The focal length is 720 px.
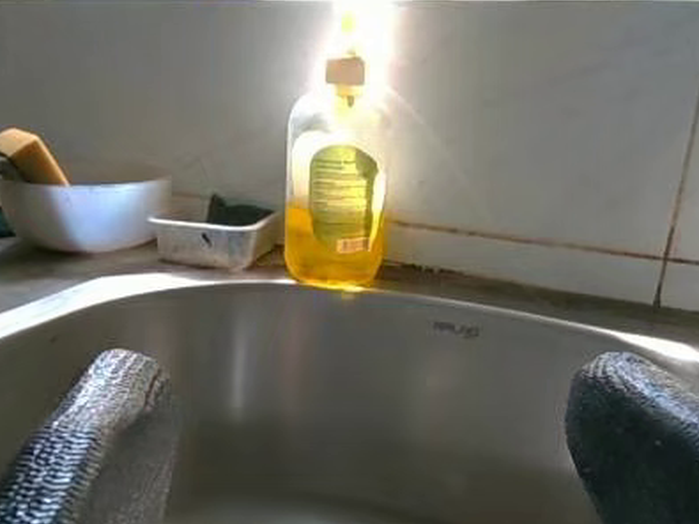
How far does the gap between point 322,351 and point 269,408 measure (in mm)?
53

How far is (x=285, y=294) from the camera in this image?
483 millimetres

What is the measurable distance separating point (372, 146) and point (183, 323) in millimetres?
168

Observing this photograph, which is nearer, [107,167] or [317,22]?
[317,22]

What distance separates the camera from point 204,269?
0.504 m

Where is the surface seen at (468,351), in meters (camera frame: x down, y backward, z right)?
(0.057, -0.459, 0.076)

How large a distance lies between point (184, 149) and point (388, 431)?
0.284m

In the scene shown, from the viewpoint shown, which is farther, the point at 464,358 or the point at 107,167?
the point at 107,167

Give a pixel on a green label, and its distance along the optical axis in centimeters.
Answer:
(342, 179), 46.3 centimeters

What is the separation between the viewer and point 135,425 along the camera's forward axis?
0.079 m

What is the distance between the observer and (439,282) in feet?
1.633

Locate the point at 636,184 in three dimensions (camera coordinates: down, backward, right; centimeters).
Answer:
(-4.8, -46.3, 18.0)

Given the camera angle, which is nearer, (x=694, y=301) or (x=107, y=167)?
(x=694, y=301)

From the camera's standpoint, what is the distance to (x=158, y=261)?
517 millimetres

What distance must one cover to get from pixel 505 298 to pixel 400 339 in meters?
0.074

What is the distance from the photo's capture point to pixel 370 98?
46.7 cm

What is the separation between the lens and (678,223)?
0.459 m

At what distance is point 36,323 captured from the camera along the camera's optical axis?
38.7 centimetres
